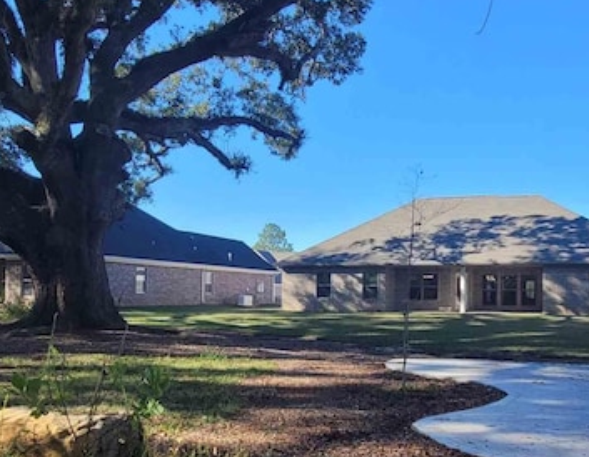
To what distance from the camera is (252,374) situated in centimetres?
925

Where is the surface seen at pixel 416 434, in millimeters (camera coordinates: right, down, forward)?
(1040, 1773, 5745)

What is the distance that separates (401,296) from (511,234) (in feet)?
18.2

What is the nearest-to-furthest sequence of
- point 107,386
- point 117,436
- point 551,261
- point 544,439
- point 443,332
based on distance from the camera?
point 117,436
point 544,439
point 107,386
point 443,332
point 551,261

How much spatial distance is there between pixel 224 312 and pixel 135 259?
6.53 m

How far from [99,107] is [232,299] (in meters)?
26.0

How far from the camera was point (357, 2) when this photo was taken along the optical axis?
687 inches

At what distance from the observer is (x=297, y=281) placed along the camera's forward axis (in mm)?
32138

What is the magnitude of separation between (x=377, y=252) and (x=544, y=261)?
704 centimetres

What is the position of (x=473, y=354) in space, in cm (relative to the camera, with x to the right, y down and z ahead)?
(346, 247, 1321)

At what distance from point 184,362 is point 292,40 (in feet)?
35.6

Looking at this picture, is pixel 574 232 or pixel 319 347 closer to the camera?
pixel 319 347

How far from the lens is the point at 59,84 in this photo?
1273cm

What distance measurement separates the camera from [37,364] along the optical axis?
925cm

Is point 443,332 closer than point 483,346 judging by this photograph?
No

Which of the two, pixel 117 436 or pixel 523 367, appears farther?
pixel 523 367

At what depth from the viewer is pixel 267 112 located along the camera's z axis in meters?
19.8

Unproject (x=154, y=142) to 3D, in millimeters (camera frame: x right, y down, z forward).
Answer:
(-4273, -2590, 20323)

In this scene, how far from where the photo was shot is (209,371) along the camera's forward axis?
9.37 m

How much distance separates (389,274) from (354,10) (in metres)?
15.4

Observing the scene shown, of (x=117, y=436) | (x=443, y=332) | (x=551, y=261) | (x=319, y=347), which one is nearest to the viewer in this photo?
(x=117, y=436)

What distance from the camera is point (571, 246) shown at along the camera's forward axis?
28.9m

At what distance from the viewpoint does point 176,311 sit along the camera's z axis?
27864mm
